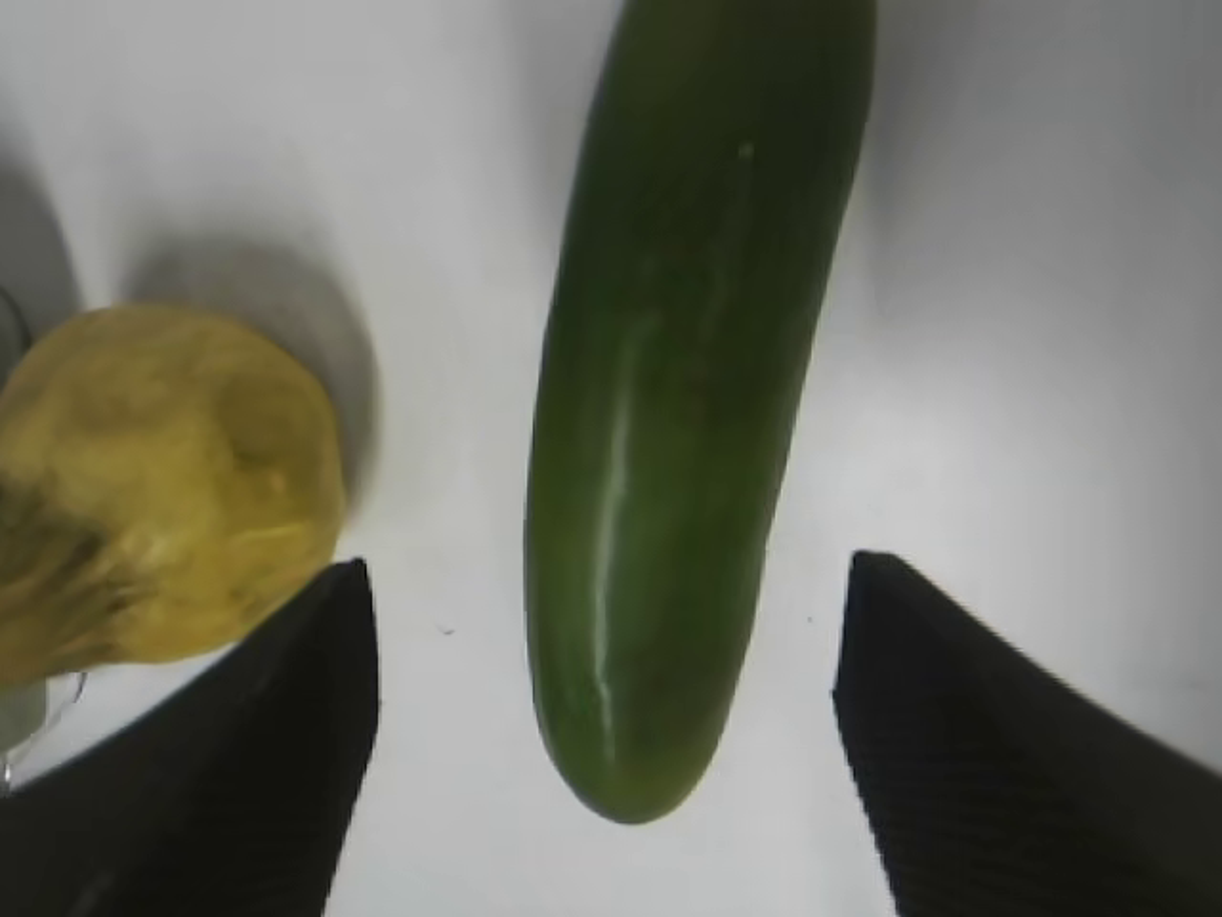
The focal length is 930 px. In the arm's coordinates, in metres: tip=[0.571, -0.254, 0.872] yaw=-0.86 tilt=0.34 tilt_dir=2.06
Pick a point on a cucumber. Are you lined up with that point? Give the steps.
Cucumber: pixel (688, 384)
Going straight down, the gripper lands at: (678, 497)
Error right in the picture ≈ 0.001 m
Error up in the picture ≈ 0.020 m
Picture right, in the arm's axes = (cos(yaw), sin(yaw)) = (cos(-0.86), sin(-0.86)) = (0.652, -0.758)
Picture up, in the arm's axes = (-sin(yaw), cos(yaw)) = (0.758, 0.652)
Move = error right × picture right + error up × picture up = 0.001 × (0.652, -0.758) + 0.020 × (0.758, 0.652) = (0.016, 0.012) m
Target = tip + move = (0.571, -0.254) + (0.016, 0.012) = (0.587, -0.242) m
Distance to move = √(0.016² + 0.012²) = 0.02000 m
Lined up (within 0.02 m)? 0.02000 ≥ 0.02, so no
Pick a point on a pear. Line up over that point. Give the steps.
Pear: pixel (153, 490)
Going straight down, the gripper lands at: (678, 497)
Error right in the picture ≈ -0.093 m
Error up in the picture ≈ -0.003 m
Picture right, in the arm's axes = (cos(yaw), sin(yaw)) = (cos(-0.86), sin(-0.86)) = (0.652, -0.758)
Picture up, in the arm's axes = (-sin(yaw), cos(yaw)) = (0.758, 0.652)
Move = error right × picture right + error up × picture up = -0.093 × (0.652, -0.758) + (-0.003) × (0.758, 0.652) = (-0.063, 0.069) m
Target = tip + move = (0.571, -0.254) + (-0.063, 0.069) = (0.508, -0.185) m
Distance to move = √((-0.063)² + 0.069²) = 0.093 m
Lined up to begin with (within 0.02 m)? 0.093 ≥ 0.02, so no
